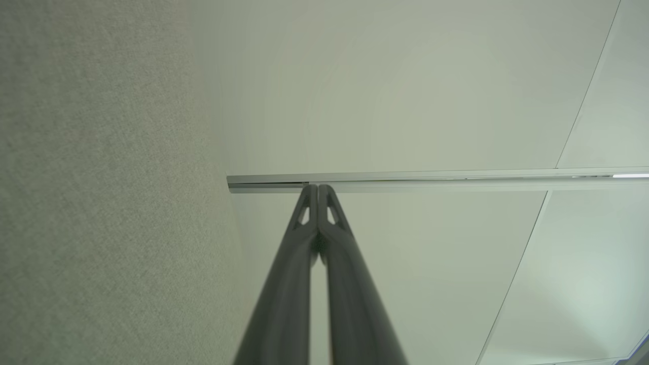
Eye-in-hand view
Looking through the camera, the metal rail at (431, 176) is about 0.738 meters away.
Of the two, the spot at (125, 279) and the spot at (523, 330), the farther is the spot at (523, 330).
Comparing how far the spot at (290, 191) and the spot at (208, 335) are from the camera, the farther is the spot at (290, 191).
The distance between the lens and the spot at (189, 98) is 0.295 meters.
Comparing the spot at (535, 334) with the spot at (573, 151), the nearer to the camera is the spot at (573, 151).
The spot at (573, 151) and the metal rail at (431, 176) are 0.413 meters apart.
